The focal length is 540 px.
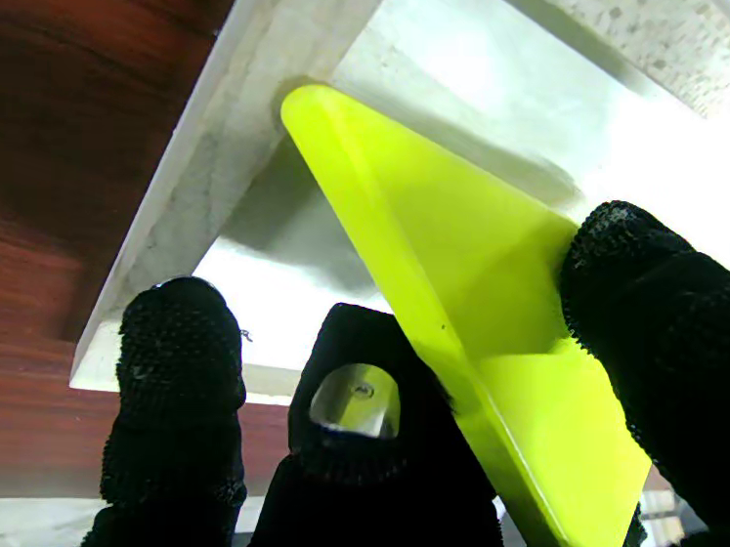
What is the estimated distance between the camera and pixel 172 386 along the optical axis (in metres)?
0.097

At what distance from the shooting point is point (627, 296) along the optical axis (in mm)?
74

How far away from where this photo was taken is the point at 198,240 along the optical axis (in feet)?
0.318

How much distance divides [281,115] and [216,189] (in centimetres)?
1.9

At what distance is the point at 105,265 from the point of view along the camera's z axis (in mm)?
123

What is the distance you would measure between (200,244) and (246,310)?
44mm

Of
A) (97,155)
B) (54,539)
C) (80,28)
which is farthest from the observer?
(54,539)

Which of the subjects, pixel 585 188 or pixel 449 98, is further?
pixel 585 188

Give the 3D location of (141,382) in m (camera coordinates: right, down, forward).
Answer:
(-0.038, 0.019, 0.097)

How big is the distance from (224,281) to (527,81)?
3.16 inches

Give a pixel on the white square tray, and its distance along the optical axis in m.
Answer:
(231, 155), 0.078 m

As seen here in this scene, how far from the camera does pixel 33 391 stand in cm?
19.4

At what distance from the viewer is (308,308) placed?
141 millimetres

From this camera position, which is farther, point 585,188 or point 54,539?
point 54,539

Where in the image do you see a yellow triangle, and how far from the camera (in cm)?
[475, 322], 7.8 cm

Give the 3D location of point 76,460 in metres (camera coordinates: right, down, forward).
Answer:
(-0.151, 0.099, 0.296)

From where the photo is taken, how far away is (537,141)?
0.091 m

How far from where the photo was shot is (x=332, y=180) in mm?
72

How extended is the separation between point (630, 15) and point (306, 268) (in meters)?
0.084
